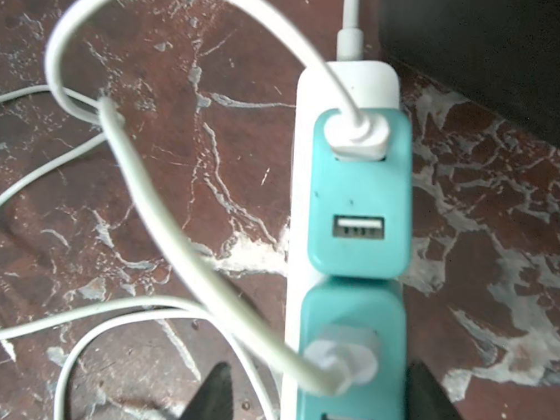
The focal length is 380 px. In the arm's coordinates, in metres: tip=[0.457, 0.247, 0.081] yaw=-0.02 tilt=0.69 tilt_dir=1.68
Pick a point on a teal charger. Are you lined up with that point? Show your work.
Teal charger: pixel (380, 394)
Where the gripper would land, going straight down: (317, 381)
Offset right in the picture ≈ 0.016 m
Offset up in the picture ≈ 0.000 m
Picture right, in the arm's axes = (cos(yaw), sin(yaw)) = (cos(-0.02), sin(-0.02)) = (1.000, -0.020)
Picture up, in the arm's axes = (-sin(yaw), cos(yaw)) = (0.020, 1.000)
Move = offset right × picture right + offset up × picture up = 0.016 × (1.000, -0.020) + 0.000 × (0.020, 1.000) = (0.016, 0.000) m
New position = tip + move = (0.457, 0.247) + (0.016, 0.000) = (0.473, 0.247) m
Length of the move = √(0.016² + 0.000²) = 0.016 m
Lined up (within 0.02 m)? 0.016 < 0.02, so yes
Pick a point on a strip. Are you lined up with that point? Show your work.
Strip: pixel (360, 81)
Where the gripper would land, going straight down: (317, 381)
Offset right in the picture ≈ 0.013 m
Offset up in the picture ≈ 0.090 m
Picture right, in the arm's axes = (cos(yaw), sin(yaw)) = (cos(-0.02), sin(-0.02)) = (1.000, -0.020)
Picture up, in the arm's axes = (-sin(yaw), cos(yaw)) = (0.020, 1.000)
Move = offset right × picture right + offset up × picture up = 0.013 × (1.000, -0.020) + 0.090 × (0.020, 1.000) = (0.015, 0.090) m
New position = tip + move = (0.457, 0.247) + (0.015, 0.090) = (0.472, 0.337) m
Length of the move = √(0.015² + 0.090²) = 0.091 m
Lined up (within 0.02 m)? 0.091 ≥ 0.02, so no
